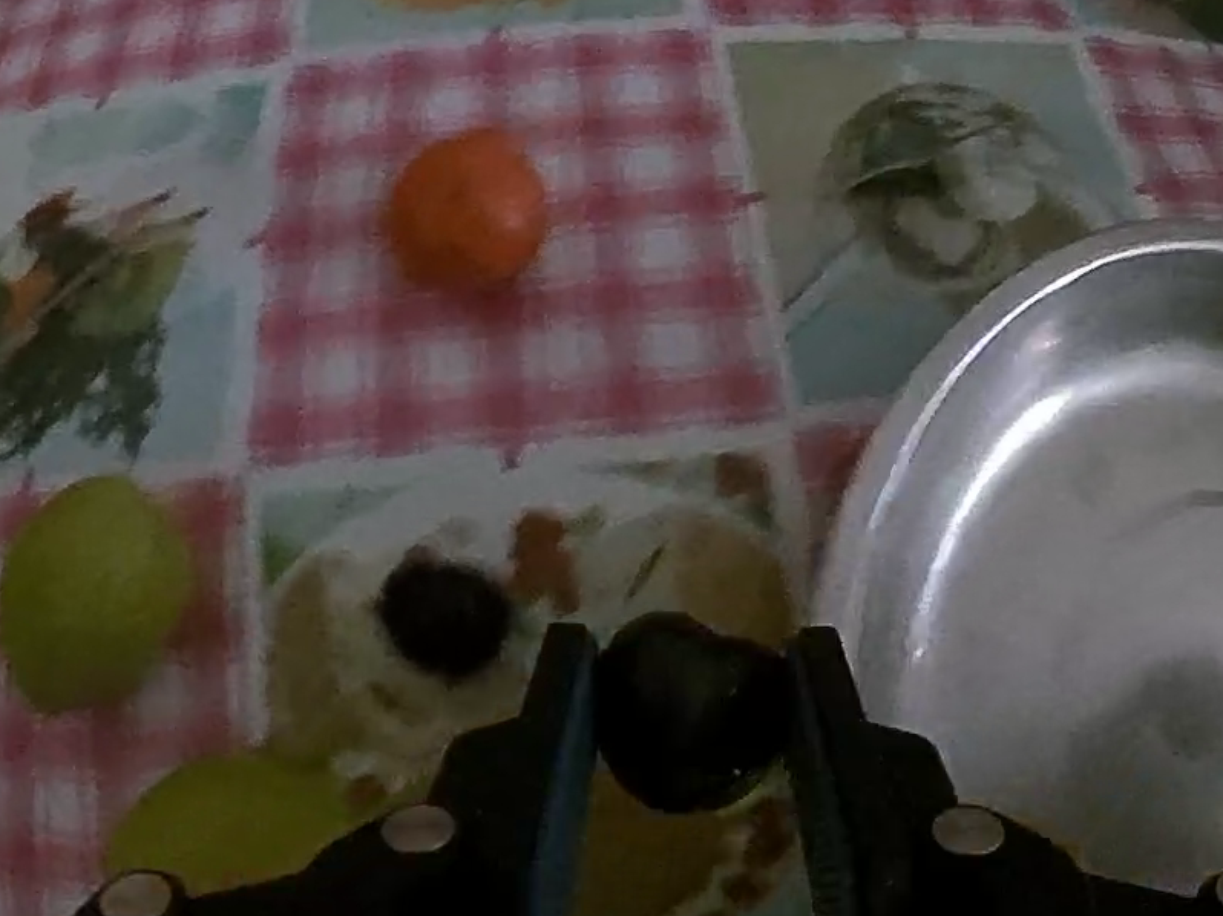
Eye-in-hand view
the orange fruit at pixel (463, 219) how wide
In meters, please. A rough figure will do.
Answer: 0.04 m
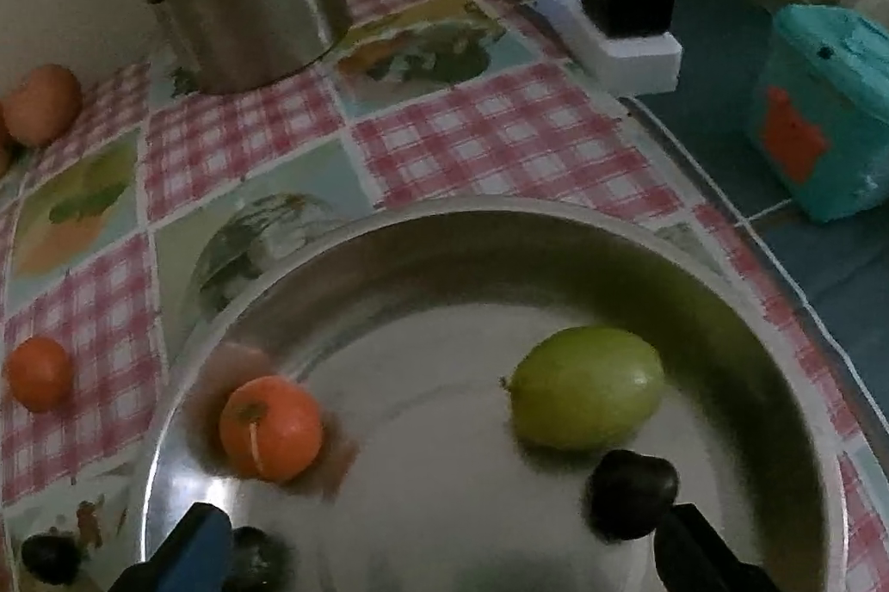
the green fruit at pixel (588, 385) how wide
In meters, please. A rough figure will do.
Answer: 0.05 m
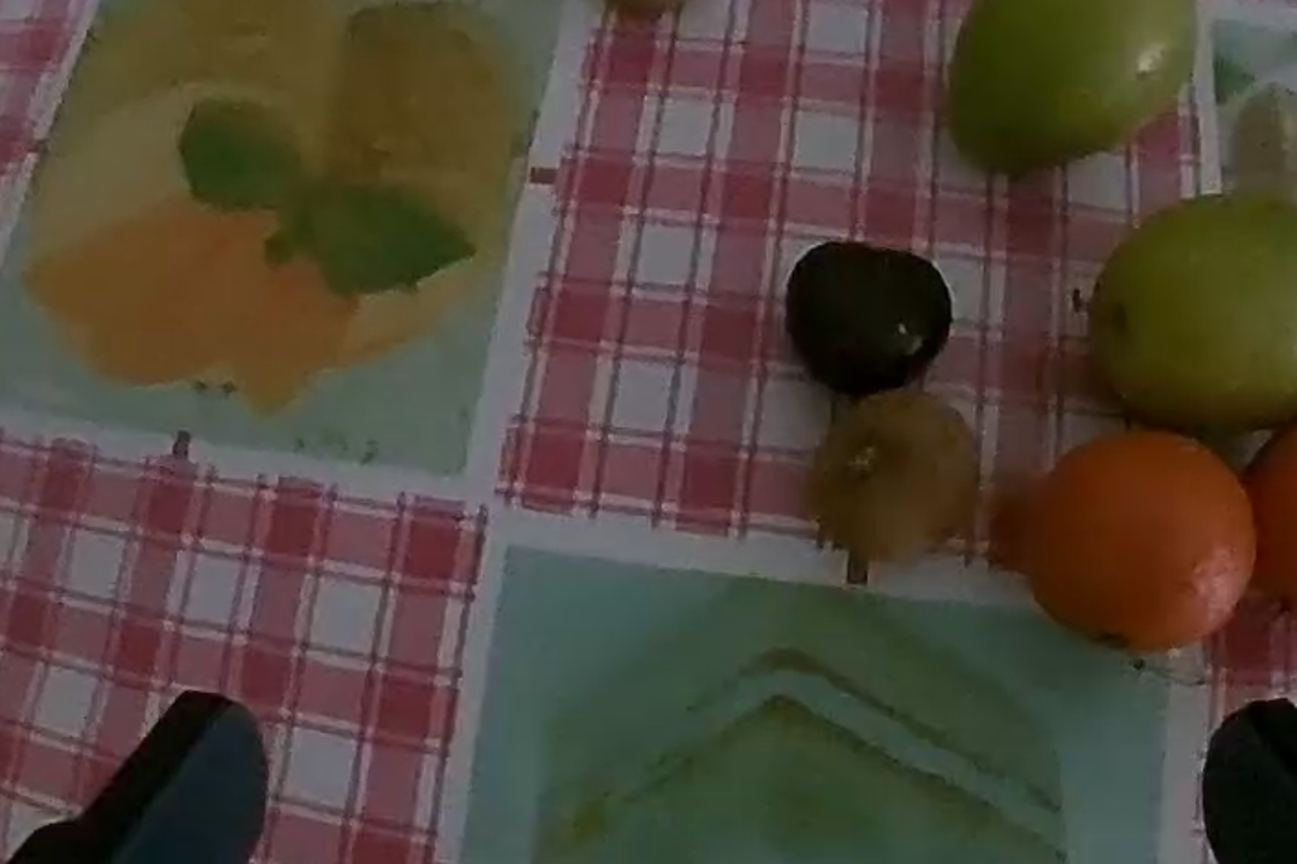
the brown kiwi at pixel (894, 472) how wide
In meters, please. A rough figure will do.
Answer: 0.03 m
